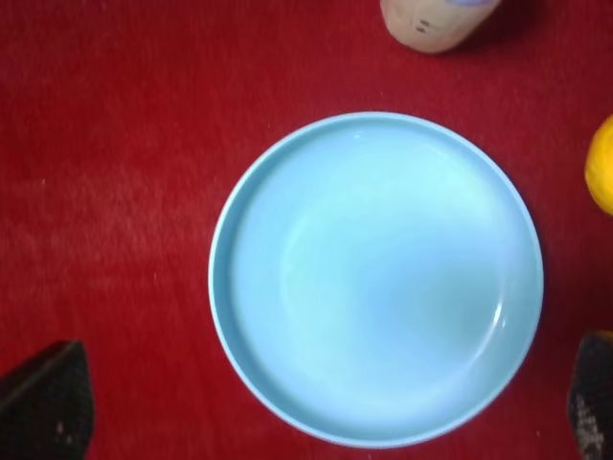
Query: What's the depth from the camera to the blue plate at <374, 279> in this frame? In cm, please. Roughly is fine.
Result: 40
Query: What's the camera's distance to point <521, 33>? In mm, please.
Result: 390
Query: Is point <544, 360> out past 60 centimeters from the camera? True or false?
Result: False.
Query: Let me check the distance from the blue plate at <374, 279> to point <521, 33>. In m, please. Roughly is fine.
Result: 0.19
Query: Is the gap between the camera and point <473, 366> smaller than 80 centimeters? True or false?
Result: True.
